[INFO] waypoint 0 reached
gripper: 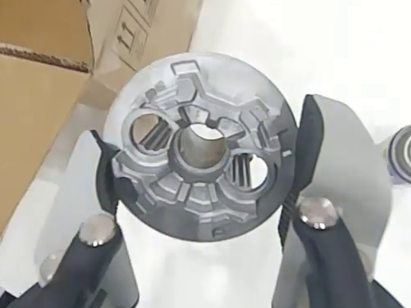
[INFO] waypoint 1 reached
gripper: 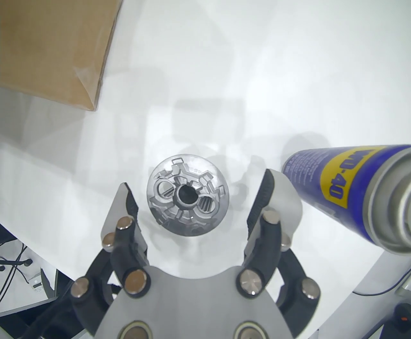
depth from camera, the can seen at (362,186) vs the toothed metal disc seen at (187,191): closer
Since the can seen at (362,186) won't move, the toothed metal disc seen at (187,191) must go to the right in the image to meet it.
